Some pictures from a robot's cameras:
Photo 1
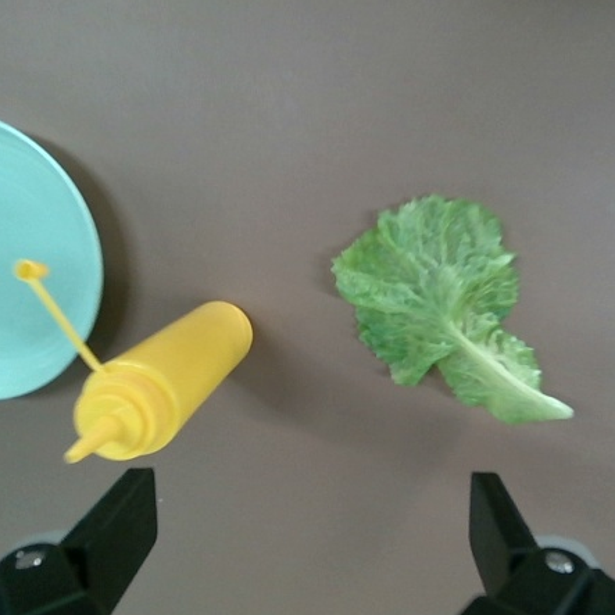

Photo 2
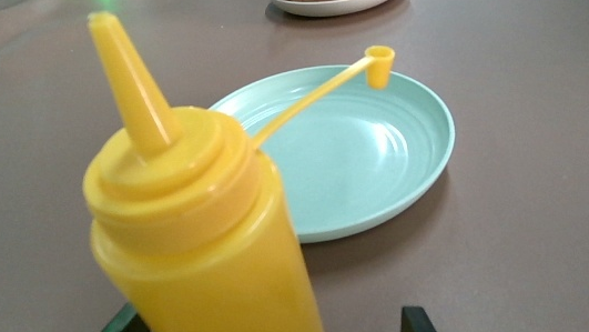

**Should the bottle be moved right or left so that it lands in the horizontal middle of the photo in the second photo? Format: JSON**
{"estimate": "right"}

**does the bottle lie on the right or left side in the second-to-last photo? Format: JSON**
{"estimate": "left"}

